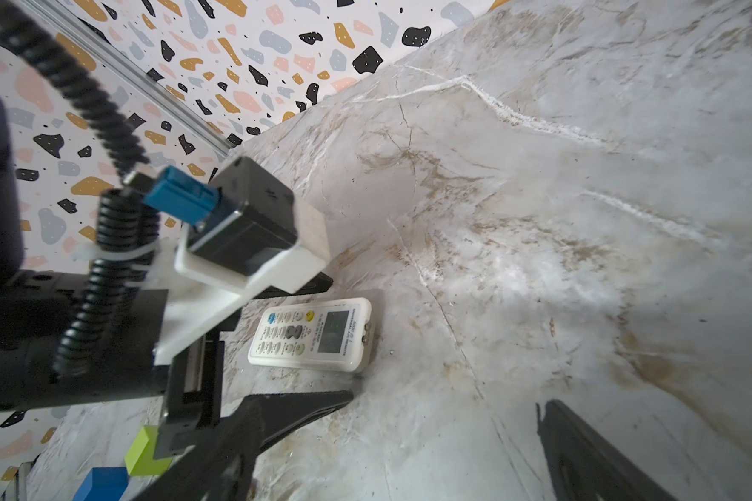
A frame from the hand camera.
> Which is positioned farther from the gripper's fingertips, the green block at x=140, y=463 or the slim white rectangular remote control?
the green block
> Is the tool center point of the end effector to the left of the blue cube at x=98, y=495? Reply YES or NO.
NO
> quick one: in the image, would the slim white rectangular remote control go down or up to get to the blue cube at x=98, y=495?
down
